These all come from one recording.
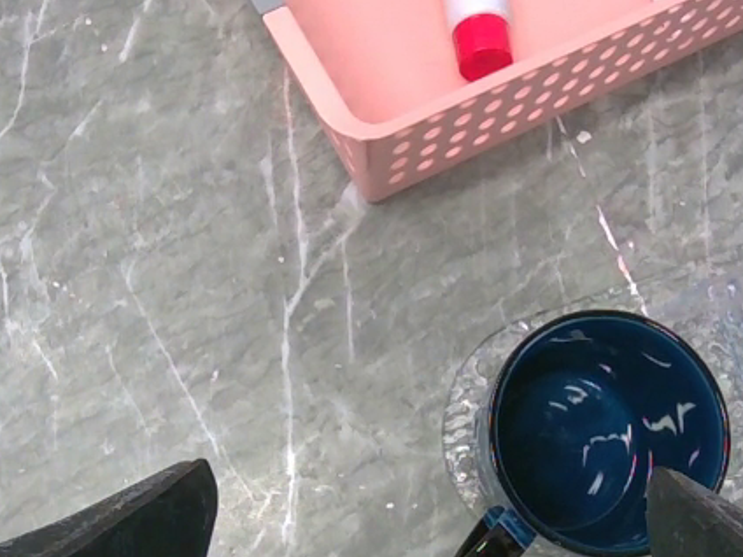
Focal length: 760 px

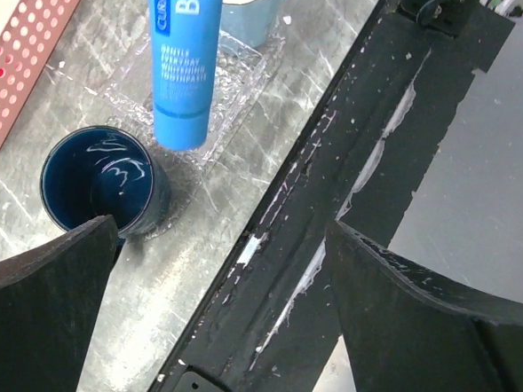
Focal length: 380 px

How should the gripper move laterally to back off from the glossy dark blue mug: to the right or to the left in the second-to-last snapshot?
Left
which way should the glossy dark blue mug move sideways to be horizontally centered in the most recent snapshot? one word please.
Right
